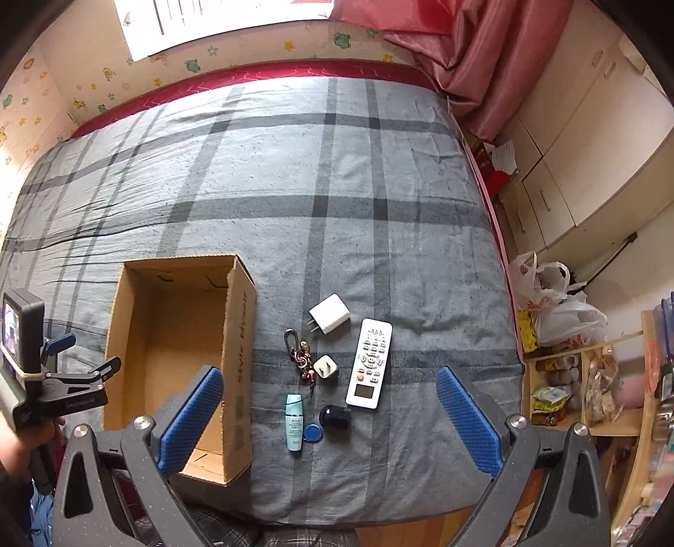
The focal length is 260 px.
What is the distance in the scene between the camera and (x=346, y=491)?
12.21 inches

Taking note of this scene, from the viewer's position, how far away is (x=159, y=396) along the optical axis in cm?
35.1

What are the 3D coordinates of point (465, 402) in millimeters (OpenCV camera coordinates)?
(55, 45, 89)

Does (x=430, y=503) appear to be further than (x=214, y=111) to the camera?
No

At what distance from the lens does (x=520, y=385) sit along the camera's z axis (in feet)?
1.167

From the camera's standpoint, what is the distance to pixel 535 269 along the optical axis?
2.562 feet

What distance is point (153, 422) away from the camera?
6.7 cm

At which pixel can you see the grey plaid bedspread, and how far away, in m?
[337, 202], 0.484 m

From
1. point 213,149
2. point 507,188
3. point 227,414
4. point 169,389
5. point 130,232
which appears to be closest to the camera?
point 227,414

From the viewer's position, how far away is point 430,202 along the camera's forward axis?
1.592 feet

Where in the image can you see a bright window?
(219, 21)

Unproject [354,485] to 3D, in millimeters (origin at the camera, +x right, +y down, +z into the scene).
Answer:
(33, 296, 314)

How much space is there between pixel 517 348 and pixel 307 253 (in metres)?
0.429

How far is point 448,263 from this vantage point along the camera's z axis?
0.438 meters

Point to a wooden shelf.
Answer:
(581, 386)

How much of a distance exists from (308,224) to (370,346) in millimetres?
245

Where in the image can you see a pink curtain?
[476, 55]

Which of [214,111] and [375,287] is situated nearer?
[375,287]

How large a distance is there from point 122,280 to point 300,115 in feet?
1.895

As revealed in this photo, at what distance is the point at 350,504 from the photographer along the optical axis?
301 mm

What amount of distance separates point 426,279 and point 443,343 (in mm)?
115
